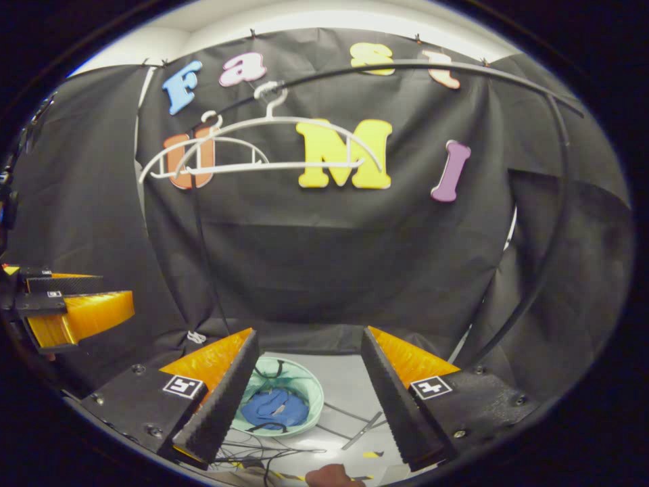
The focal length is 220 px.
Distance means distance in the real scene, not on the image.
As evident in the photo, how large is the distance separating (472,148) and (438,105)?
0.248m

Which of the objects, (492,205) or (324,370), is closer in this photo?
(492,205)

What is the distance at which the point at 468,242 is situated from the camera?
2.778ft

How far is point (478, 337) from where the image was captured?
822mm

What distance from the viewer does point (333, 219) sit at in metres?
0.829

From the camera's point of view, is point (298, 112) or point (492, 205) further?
point (492, 205)

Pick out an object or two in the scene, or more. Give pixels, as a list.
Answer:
- black rail (417,65)
- round pale green hamper (309,392)
- blue garment (274,408)

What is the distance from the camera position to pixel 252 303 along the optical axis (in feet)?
3.218

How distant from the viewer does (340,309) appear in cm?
100.8

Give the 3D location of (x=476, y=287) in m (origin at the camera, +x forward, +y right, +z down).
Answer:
(0.933, 0.815, 0.254)

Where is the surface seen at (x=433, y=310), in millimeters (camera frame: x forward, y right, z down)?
(1000, 584, 392)

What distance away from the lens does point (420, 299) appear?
977 mm

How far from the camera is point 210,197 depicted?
77.2 cm

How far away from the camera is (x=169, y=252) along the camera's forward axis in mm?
759

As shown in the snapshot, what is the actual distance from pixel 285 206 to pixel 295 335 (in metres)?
0.783

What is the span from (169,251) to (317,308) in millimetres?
746

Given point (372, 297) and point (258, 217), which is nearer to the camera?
point (258, 217)

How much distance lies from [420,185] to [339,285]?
1.933 feet
